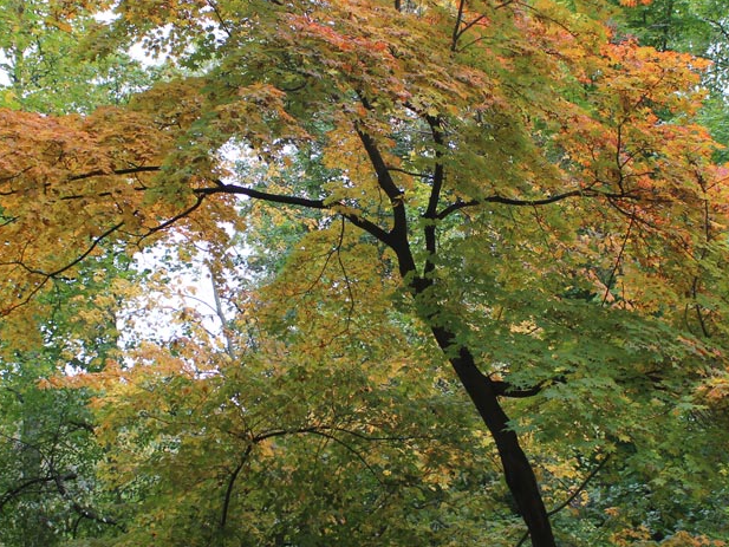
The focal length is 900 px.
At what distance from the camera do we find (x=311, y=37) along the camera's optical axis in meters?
4.89

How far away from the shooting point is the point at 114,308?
12.9m

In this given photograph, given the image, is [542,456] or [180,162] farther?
[542,456]

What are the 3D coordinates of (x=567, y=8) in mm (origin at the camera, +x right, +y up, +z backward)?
(1424, 1857, -6298)

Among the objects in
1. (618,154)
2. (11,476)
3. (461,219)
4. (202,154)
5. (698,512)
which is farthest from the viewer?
(11,476)

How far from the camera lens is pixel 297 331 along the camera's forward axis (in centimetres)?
765

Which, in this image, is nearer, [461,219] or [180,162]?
[180,162]

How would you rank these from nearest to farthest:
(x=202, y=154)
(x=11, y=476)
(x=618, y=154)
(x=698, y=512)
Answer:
1. (x=202, y=154)
2. (x=618, y=154)
3. (x=698, y=512)
4. (x=11, y=476)

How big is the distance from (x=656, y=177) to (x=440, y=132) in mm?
1402

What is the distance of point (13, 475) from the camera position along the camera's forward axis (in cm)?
1297

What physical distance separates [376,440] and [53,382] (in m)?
5.37

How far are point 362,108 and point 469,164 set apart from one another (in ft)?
3.52

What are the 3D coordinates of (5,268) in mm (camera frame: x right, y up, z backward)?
(-2360, 32, -5874)

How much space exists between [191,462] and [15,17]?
174 inches

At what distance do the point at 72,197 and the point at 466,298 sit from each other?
8.71 feet

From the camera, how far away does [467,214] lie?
6696 millimetres

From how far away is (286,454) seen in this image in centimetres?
724

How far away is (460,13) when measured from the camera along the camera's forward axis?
5.61m

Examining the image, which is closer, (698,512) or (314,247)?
(314,247)

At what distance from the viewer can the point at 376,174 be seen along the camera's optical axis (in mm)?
6619

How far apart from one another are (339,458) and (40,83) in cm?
618

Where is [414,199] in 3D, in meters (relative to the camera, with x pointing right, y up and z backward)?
(0.44, 0.66, -7.92)

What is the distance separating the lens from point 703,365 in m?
5.50
